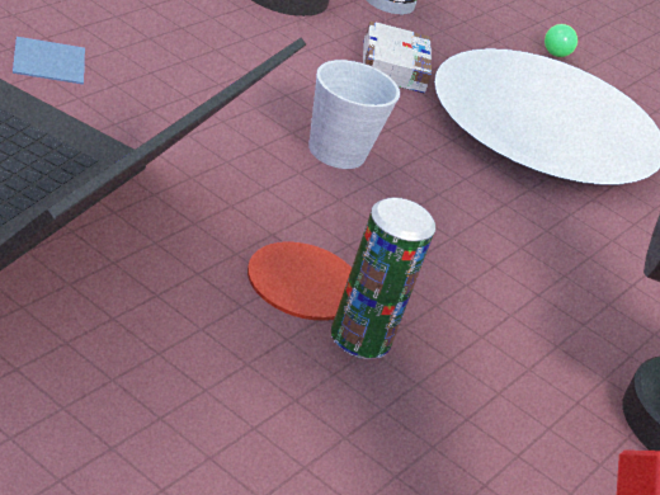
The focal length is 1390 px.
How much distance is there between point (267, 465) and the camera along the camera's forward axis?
40.60 inches

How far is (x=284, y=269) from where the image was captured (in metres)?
1.222

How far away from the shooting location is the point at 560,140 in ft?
5.068

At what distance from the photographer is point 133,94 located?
4.581ft

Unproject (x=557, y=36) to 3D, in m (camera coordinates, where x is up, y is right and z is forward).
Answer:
(0.257, 0.278, 1.697)

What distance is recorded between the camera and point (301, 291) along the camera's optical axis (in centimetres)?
120.4

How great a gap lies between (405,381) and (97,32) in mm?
563

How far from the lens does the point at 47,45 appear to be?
1.425 metres

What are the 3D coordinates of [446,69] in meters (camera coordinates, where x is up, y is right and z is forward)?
(0.201, 0.131, 1.570)

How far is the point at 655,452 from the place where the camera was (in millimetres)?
779

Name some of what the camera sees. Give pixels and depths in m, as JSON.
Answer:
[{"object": "ball", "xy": [561, 41], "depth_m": 1.696}, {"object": "plate", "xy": [550, 116], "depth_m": 1.584}, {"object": "coaster", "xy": [298, 279], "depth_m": 1.216}, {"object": "can", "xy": [382, 277], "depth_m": 1.104}]

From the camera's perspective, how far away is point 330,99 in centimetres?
133.8

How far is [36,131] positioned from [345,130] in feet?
0.968
